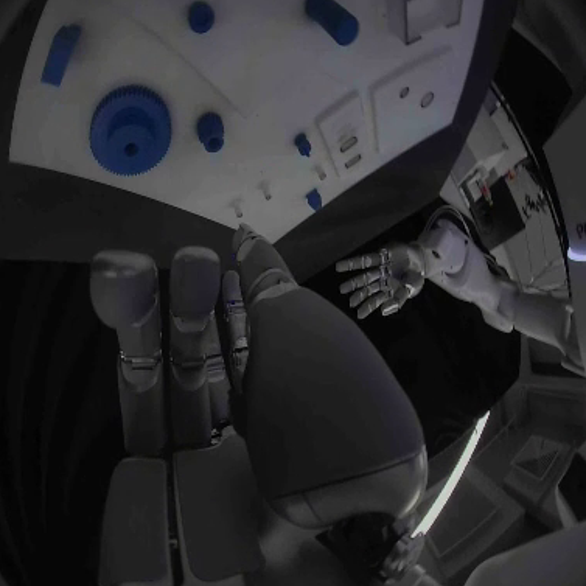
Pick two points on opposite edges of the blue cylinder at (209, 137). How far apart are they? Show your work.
Real size ≈ 2.7 cm
Edges: (209, 112), (209, 151)
Apparent size = 151 - 112 = 39 px
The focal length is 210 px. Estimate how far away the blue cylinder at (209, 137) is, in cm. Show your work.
Distance = focal length · real size / apparent size = 210 · 2.7 / 39 = 14.5 cm
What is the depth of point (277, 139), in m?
0.193
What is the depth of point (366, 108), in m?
0.184
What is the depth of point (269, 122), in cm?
17.0
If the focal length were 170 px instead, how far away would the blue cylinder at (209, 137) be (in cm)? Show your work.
Distance = focal length · real size / apparent size = 170 · 2.7 / 39 = 11.8 cm
